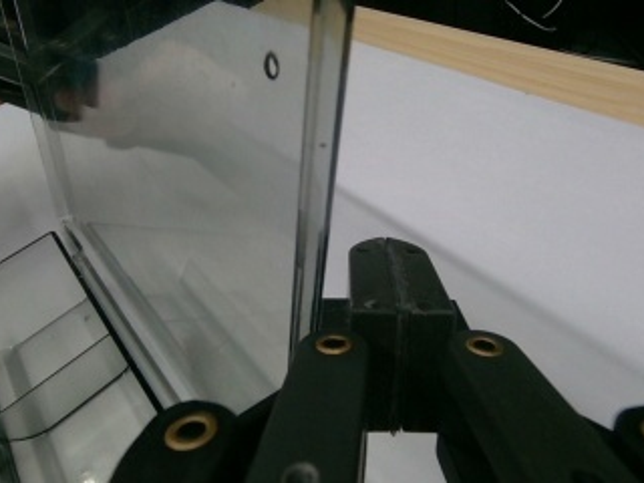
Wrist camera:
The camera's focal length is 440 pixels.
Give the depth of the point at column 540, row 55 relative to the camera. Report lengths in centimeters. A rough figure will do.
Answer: 34
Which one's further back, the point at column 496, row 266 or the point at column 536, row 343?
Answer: point at column 496, row 266
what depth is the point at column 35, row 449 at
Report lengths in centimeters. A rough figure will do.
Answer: 19
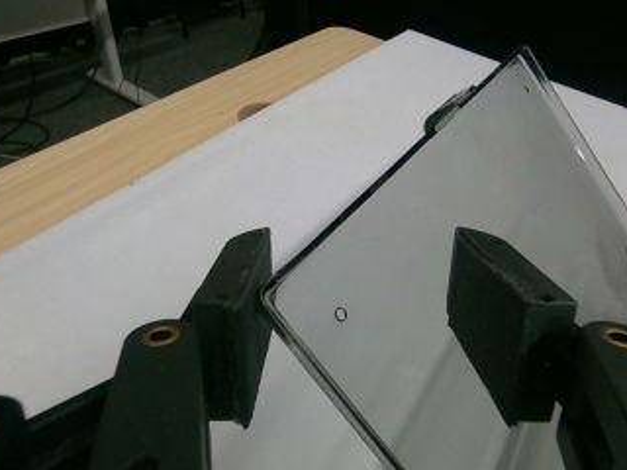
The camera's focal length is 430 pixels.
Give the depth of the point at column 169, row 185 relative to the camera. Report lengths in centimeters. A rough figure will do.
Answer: 27
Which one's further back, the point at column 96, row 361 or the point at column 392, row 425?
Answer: point at column 96, row 361
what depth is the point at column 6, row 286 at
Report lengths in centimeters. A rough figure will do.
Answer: 21
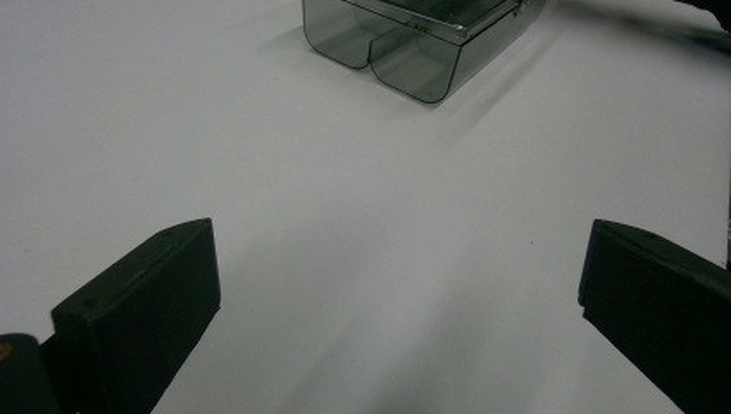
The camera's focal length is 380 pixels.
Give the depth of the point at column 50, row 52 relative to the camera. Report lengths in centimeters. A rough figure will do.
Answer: 25
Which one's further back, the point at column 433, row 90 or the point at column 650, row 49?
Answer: point at column 650, row 49
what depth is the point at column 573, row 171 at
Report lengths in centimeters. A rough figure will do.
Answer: 22
